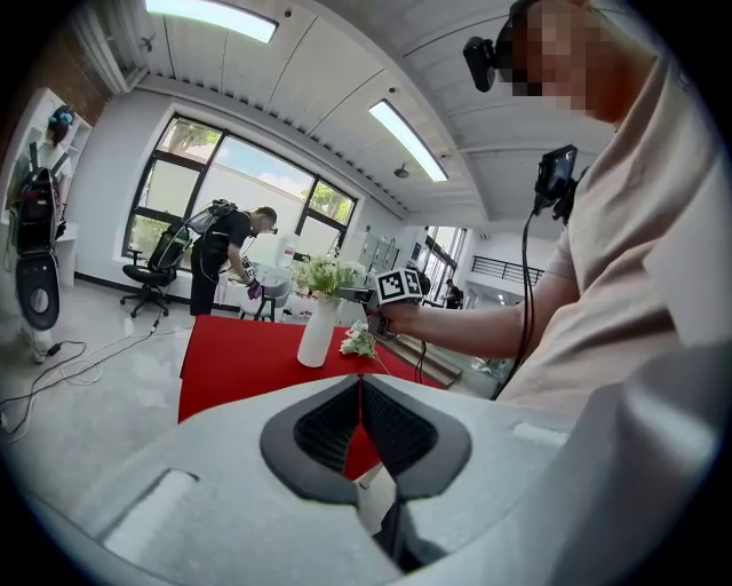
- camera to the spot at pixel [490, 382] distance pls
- 241.7 centimetres
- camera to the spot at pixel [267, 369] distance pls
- 42.6 centimetres
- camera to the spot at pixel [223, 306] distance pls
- 214.0 centimetres
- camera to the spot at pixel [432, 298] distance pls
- 489.1 centimetres
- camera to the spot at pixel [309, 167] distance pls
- 255.4 centimetres
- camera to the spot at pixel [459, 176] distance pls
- 204.4 centimetres
